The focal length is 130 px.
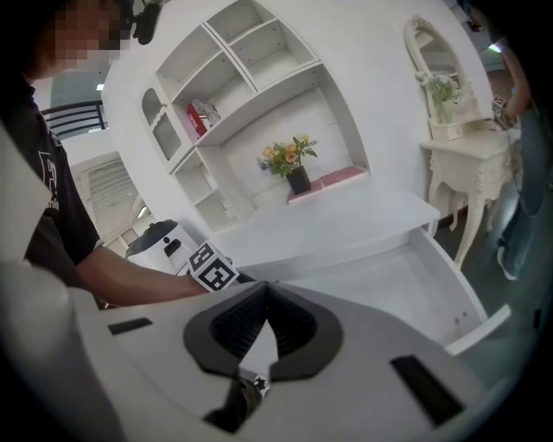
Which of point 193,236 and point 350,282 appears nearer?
point 350,282

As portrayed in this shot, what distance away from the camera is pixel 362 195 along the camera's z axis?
394 mm

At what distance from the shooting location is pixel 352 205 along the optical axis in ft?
1.26

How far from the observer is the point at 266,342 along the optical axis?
0.858ft

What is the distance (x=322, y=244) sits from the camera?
315 millimetres

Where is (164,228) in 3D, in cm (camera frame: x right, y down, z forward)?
(-87.6, 5.8, 89.5)

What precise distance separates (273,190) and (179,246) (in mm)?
897

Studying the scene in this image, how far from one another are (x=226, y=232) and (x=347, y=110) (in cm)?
87.0

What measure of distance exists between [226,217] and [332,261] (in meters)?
0.88

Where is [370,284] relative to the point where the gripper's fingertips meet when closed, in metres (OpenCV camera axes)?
(0.252, 0.104, 0.155)

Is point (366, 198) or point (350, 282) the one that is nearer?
point (350, 282)

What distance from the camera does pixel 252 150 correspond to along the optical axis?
761 mm

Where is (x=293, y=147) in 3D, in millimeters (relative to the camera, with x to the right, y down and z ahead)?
(80, -275, 443)

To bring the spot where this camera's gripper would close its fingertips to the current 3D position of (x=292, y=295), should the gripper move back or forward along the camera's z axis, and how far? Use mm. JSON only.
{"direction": "back", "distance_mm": 23}

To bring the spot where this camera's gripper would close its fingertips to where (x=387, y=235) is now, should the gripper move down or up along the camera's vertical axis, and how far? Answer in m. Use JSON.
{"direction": "up", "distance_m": 0.023}

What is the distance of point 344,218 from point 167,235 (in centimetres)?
119.5

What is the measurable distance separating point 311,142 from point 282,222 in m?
0.33

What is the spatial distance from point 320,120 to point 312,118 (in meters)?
0.04

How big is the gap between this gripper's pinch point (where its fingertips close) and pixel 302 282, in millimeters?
321

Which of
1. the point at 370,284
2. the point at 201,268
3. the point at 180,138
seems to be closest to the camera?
the point at 201,268

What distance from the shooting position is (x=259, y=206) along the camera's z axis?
2.971 ft

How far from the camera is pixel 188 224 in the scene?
1238mm

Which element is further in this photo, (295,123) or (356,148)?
(295,123)

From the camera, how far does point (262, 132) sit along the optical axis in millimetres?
694

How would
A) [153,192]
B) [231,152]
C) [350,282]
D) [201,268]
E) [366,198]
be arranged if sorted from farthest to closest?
[153,192] → [231,152] → [366,198] → [350,282] → [201,268]

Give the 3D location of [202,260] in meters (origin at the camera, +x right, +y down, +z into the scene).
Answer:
(-0.129, 0.073, 0.223)

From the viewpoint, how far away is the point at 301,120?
2.014ft
